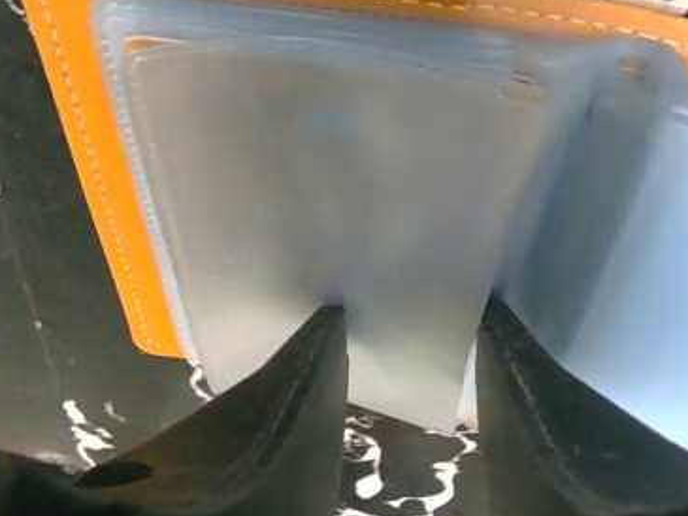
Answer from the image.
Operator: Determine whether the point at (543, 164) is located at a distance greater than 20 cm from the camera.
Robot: no
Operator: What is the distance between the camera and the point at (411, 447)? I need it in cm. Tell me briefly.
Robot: The camera sees the point at (411, 447) at a depth of 20.0 cm.
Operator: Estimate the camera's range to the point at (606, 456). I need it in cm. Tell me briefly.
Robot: From where the picture was taken, the point at (606, 456) is about 7.8 cm away.
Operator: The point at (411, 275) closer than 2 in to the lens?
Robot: no
